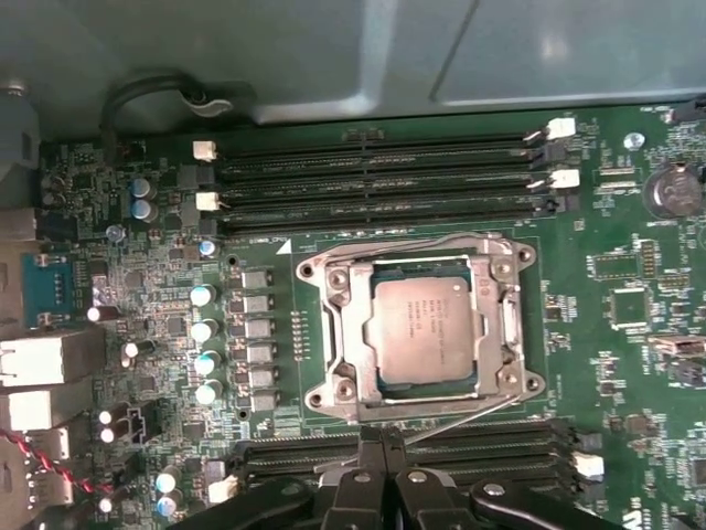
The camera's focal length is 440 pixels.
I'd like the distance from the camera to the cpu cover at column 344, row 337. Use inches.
7.2 in
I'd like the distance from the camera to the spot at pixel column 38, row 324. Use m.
0.179 m
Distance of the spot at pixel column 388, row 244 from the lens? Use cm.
18.7 cm
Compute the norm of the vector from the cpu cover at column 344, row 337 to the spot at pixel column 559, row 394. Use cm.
9.8 cm
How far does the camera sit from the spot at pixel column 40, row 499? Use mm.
172 mm
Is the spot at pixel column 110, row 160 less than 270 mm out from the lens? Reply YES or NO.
YES
